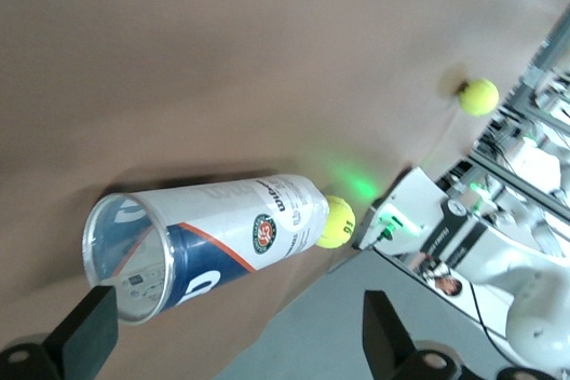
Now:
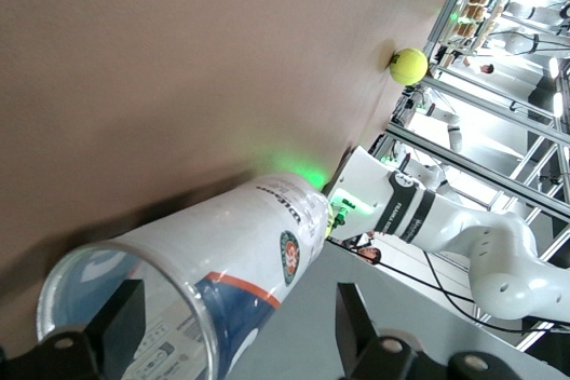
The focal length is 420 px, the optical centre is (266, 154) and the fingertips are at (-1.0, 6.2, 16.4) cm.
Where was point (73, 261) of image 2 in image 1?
[107, 206]
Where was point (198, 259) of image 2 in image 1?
[177, 213]
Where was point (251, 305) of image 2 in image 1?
[214, 254]
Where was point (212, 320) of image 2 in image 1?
[175, 254]
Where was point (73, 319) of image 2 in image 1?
[107, 249]
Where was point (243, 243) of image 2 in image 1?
[218, 212]
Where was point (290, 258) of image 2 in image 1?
[263, 234]
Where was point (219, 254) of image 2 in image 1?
[194, 214]
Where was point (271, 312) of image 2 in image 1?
[239, 268]
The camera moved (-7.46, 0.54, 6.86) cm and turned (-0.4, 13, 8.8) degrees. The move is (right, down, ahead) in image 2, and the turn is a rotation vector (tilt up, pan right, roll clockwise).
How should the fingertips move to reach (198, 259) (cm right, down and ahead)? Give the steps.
In image 1: (177, 213)
Lens distortion: small
Without the rotation = (177, 213) rotated by (0.4, -13, -8.8) degrees = (82, 236)
Shift in x = 82 - 198 = -116 px
Pixels from centre = 82 - 266 = -184 px
Depth = (focal length * move right - pixels from centre * move ahead) / shift = (420 * (-7.46) - (-184) * 6.86) / (-116) = (-3133.2 - (-1262.24)) / (-116) = -1870.96 / (-116) = 16.1 cm
Right of the camera = (x - centre x) * depth / focal length = (198 - 266) * 16.1 / 420 = -2.6 cm
Down from the camera = (y - centre y) * depth / focal length = (259 - 154) * 16.1 / 420 = 4.0 cm
Offset = (right, down, depth) - fingertips = (-2.6, 4.0, 16.1) - (-1.0, 6.2, 16.4) = (-1.6, -2.2, -0.3) cm
Between the fingers? no
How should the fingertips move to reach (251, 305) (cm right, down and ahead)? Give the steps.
In image 1: (214, 254)
Lens distortion: small
Without the rotation = (214, 254) rotated by (0.4, -13, -8.8) degrees = (130, 271)
Shift in x = 130 - 251 = -121 px
Pixels from centre = 130 - 266 = -136 px
Depth = (focal length * move right - pixels from centre * move ahead) / shift = (420 * (-7.46) - (-136) * 6.86) / (-121) = (-3133.2 - (-932.96)) / (-121) = -2200.24 / (-121) = 18.2 cm
Right of the camera = (x - centre x) * depth / focal length = (251 - 266) * 18.2 / 420 = -0.7 cm
Down from the camera = (y - centre y) * depth / focal length = (305 - 154) * 18.2 / 420 = 6.5 cm
Offset = (right, down, depth) - fingertips = (-0.7, 6.5, 18.2) - (-1.0, 6.2, 16.4) = (0.3, 0.3, 1.8) cm
Between the fingers? no
